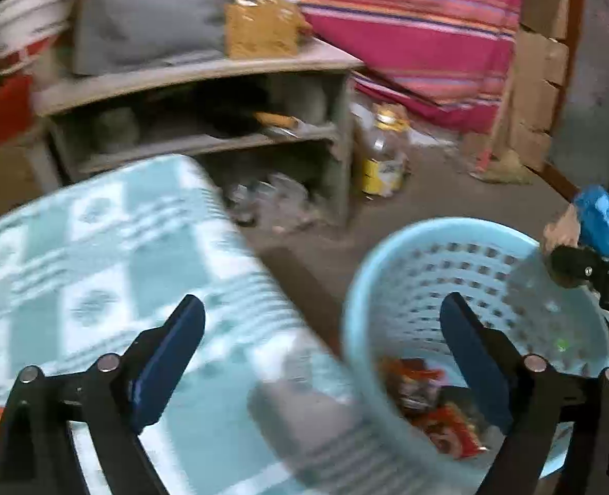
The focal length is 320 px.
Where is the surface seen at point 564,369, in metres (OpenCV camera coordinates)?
(0.263, 0.137, 0.228)

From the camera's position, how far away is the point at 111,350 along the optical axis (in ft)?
0.723

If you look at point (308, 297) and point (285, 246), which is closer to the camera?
point (308, 297)

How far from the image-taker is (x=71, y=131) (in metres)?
0.624

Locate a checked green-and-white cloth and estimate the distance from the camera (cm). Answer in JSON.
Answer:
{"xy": [79, 276], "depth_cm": 27.3}

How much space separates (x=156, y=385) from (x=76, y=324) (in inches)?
9.16

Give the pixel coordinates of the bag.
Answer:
(605, 220)

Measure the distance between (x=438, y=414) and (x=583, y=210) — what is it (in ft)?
0.915

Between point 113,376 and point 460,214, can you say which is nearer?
point 113,376

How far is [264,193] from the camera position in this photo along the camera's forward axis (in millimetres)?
937

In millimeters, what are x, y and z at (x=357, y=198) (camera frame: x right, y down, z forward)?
(199, -184, 1184)

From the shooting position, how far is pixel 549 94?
3.554ft

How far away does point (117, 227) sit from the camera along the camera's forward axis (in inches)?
12.73

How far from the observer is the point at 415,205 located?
3.829ft

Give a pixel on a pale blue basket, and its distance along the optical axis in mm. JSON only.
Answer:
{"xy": [362, 297], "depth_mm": 232}

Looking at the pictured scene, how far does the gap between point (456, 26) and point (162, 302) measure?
1341 mm

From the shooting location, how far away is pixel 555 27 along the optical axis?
872 millimetres

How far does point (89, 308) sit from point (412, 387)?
0.365 metres

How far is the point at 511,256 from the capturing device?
29.5cm

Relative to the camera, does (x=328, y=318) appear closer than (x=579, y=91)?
Yes
